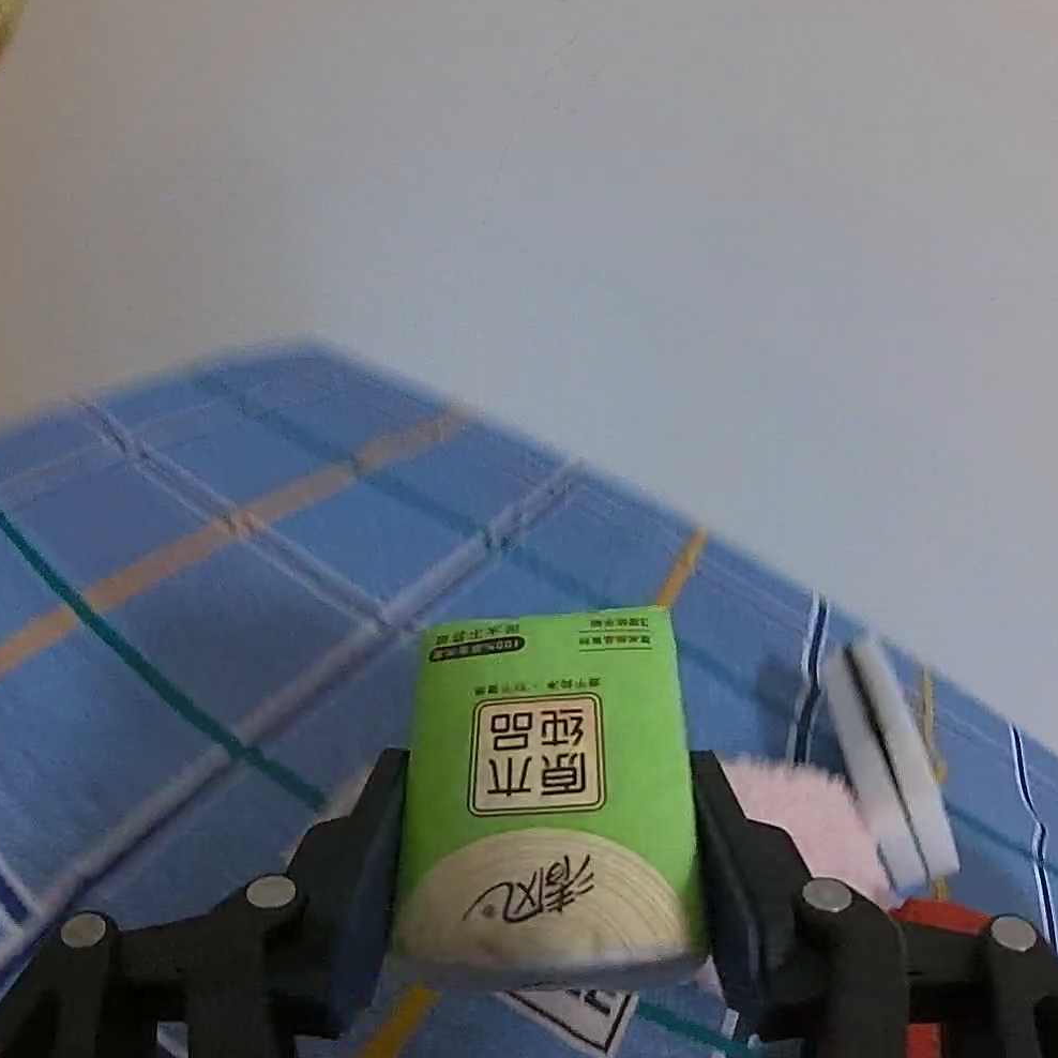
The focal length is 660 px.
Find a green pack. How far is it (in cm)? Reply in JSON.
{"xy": [550, 828], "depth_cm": 9.2}
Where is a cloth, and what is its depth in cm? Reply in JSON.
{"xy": [81, 659], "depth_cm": 15.9}
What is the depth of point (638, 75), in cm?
26.7
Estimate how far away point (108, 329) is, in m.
0.488
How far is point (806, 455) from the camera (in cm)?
32.5
